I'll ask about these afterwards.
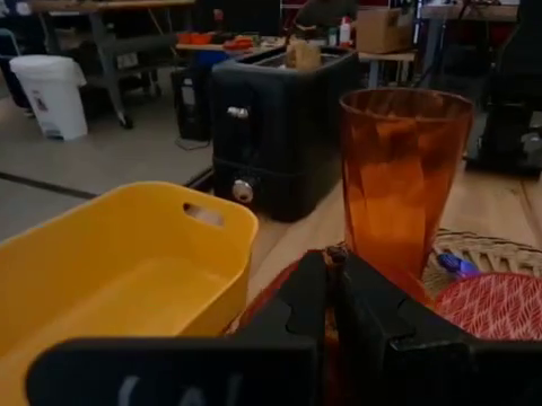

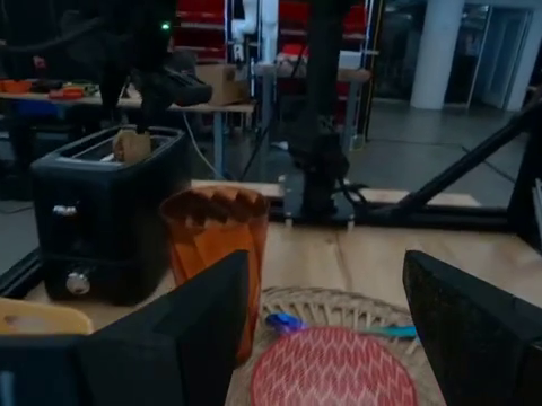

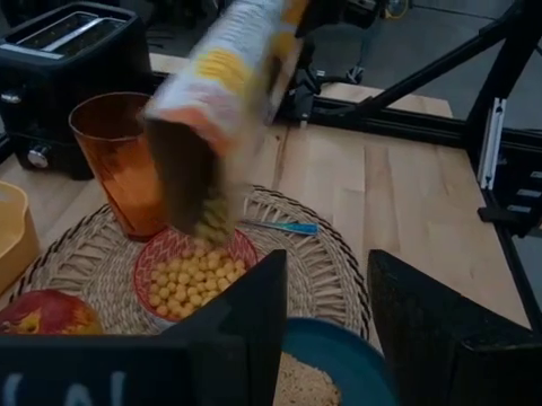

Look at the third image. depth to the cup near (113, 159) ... 0.37 m.
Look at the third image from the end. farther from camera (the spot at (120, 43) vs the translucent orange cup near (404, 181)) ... The spot at (120, 43).
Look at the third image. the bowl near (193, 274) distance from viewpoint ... 0.36 m.
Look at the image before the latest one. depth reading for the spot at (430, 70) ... 5.43 m.
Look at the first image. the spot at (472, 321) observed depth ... 0.20 m.
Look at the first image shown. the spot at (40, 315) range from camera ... 0.29 m.
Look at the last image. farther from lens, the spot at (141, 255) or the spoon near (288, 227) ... The spoon near (288, 227).
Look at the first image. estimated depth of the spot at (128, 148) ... 3.10 m.
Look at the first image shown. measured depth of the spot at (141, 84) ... 4.44 m.
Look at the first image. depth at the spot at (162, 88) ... 4.60 m.
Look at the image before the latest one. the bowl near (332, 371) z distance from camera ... 0.28 m.
